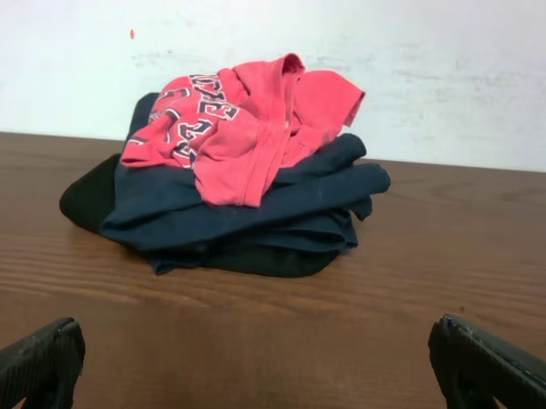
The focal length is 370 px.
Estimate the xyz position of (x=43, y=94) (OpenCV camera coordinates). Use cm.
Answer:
(-36.7, -17.5, 57.3)

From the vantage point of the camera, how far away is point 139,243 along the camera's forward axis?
32.8 centimetres

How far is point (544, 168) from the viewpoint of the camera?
2.119ft

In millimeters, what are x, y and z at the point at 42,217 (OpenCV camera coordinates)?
(-262, 15, 407)

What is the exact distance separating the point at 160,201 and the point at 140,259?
0.250 ft

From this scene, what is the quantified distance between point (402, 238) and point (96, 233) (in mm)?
345

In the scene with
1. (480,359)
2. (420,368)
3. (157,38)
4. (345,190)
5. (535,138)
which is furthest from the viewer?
(535,138)

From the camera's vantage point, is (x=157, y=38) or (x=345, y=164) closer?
(x=345, y=164)

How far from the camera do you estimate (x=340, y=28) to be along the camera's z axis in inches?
20.66

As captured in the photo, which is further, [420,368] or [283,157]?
[283,157]

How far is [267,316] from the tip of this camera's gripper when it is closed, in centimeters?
23.0

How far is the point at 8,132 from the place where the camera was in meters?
0.601

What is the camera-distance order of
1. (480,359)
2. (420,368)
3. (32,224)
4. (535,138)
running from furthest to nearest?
1. (535,138)
2. (32,224)
3. (420,368)
4. (480,359)

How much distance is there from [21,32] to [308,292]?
553 millimetres

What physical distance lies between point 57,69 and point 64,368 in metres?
0.599

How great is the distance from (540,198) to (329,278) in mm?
403

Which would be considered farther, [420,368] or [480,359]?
[420,368]

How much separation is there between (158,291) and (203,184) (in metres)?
0.105

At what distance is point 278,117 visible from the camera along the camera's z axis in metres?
0.400

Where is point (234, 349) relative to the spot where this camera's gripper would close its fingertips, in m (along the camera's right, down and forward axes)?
(-0.025, 0.079, 0.190)

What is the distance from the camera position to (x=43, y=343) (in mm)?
76

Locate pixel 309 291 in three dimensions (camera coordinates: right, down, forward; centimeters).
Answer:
(3.4, 8.2, 34.8)

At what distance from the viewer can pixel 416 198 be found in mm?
525

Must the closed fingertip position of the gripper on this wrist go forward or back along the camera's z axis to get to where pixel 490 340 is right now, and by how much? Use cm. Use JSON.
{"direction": "back", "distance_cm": 1.7}

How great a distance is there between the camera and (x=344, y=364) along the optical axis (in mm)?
284

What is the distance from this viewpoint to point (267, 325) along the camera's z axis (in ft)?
1.012

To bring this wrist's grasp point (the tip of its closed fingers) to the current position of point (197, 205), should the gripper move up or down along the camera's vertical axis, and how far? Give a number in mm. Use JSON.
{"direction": "up", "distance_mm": 33}
